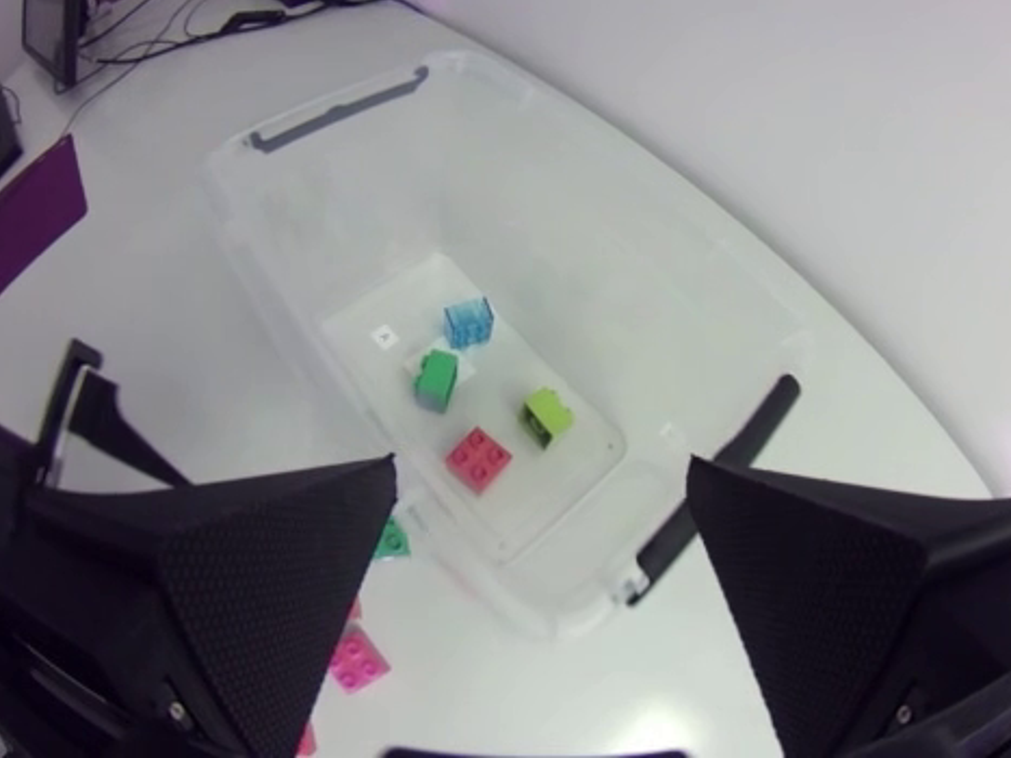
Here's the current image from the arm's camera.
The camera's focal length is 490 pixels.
distance the red brick at (477, 455) to the container at (527, 152): 19.2 cm.
closest to lens, the black latch handle or the red brick: The black latch handle.
the red brick width, estimated: 3.3 cm.
